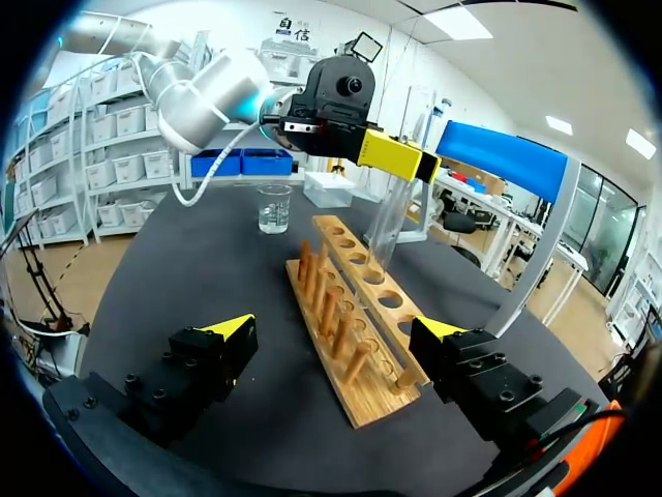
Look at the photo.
estimated 3D distance, pixel (238,65) to pixel (433,77) ... 340 centimeters
estimated 3D distance, pixel (370,193) to pixel (289,244) ... 38 centimeters
estimated 3D distance, pixel (407,304) to pixel (166,156) ... 195 centimeters
further back: pixel (166,156) or pixel (370,193) ... pixel (166,156)
pixel (238,65) depth (from camera) ... 19 centimeters
closest to lens, pixel (289,244) or pixel (343,129) ... pixel (343,129)
